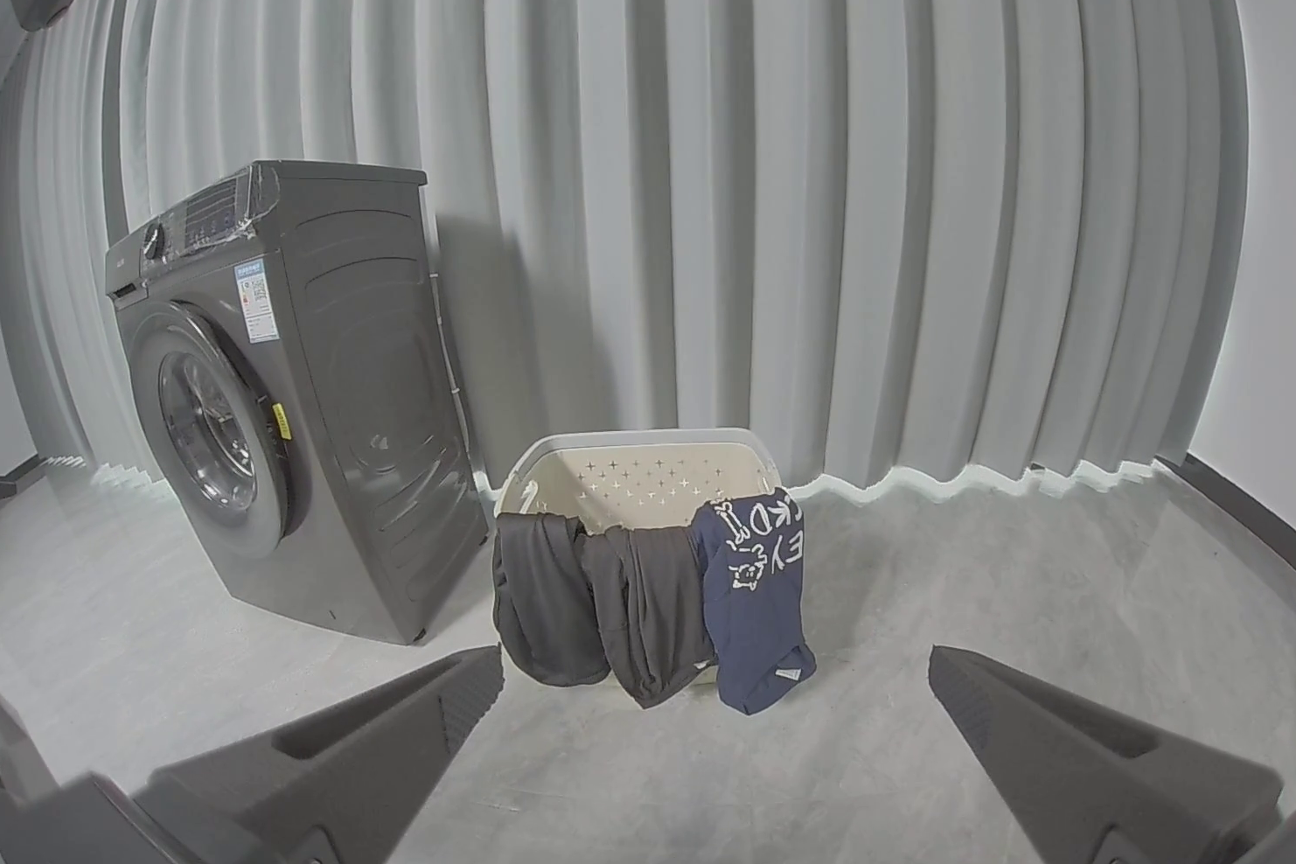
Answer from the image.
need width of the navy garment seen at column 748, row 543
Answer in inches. About 4.9 inches
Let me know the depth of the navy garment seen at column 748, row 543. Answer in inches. About 19.9 inches
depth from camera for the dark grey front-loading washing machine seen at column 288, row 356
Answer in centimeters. About 47.7 centimeters
